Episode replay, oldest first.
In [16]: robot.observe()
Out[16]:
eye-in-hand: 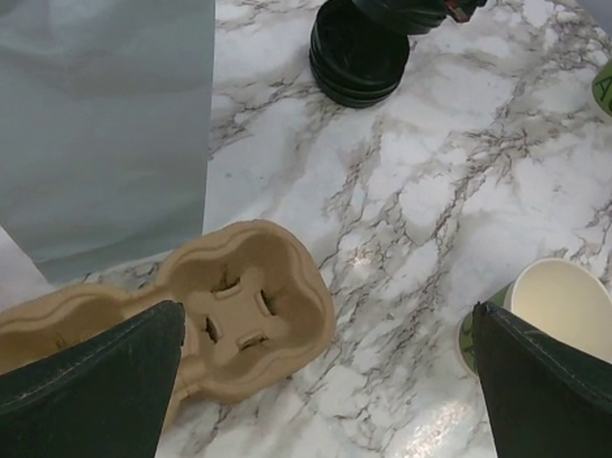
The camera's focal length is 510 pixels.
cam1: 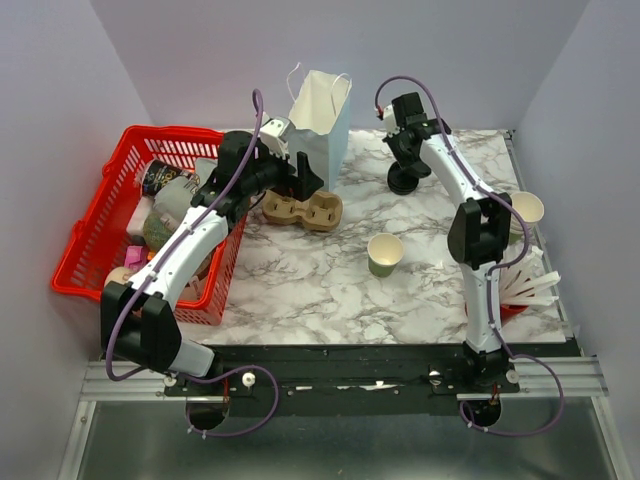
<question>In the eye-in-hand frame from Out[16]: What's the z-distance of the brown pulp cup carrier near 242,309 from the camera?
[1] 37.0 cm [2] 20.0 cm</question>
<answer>1</answer>
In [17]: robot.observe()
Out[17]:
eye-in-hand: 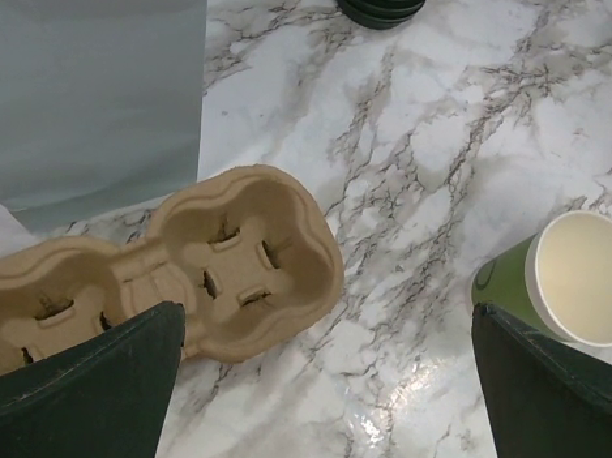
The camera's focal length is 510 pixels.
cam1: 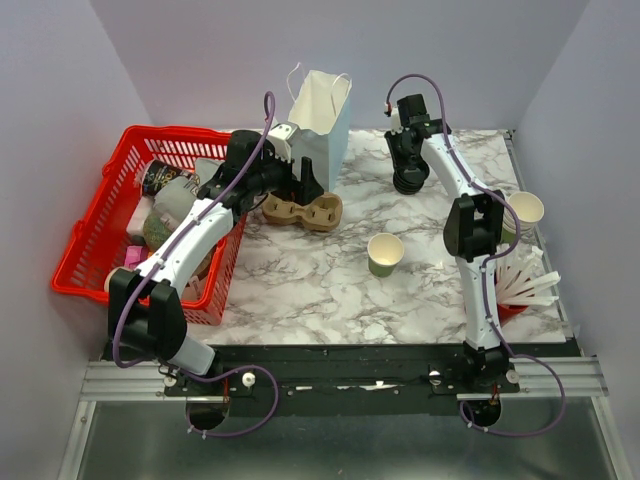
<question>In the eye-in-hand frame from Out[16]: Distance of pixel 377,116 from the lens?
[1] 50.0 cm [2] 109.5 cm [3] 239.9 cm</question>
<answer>1</answer>
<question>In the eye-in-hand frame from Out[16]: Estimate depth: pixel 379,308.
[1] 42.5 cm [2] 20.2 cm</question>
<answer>1</answer>
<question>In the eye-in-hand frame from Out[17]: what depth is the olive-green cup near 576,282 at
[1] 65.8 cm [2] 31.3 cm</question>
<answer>2</answer>
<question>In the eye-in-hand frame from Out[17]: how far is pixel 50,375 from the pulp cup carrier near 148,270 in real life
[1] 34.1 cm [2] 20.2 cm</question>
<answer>2</answer>
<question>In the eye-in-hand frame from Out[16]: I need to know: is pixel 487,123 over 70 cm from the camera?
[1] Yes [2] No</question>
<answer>2</answer>
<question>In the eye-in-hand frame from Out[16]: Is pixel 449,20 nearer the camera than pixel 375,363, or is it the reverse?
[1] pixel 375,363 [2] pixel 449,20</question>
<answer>1</answer>
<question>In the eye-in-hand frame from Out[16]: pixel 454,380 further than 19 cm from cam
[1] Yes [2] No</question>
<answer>1</answer>
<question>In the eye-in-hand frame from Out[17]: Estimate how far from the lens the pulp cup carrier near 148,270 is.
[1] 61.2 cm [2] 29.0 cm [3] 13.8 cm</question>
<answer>2</answer>
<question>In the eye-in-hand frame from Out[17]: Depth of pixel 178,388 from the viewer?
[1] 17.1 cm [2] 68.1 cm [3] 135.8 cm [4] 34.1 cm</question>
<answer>4</answer>
